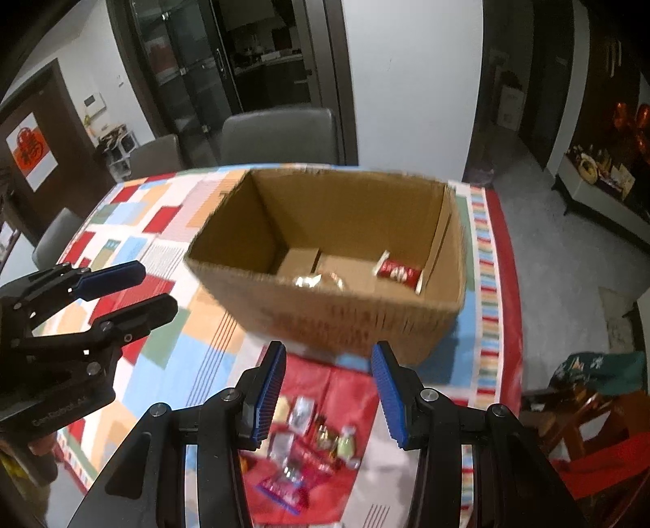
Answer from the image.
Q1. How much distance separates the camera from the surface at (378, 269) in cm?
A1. 32.0

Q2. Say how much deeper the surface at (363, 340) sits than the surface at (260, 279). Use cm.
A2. 4.6

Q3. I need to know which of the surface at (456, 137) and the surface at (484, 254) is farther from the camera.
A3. surface at (456, 137)

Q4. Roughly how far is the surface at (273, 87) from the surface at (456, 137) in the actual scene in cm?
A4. 281.3

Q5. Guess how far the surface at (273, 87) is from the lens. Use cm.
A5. 256.6

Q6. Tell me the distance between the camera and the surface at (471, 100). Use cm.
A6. 78.7

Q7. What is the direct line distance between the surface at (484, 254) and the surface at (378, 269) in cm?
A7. 19.0

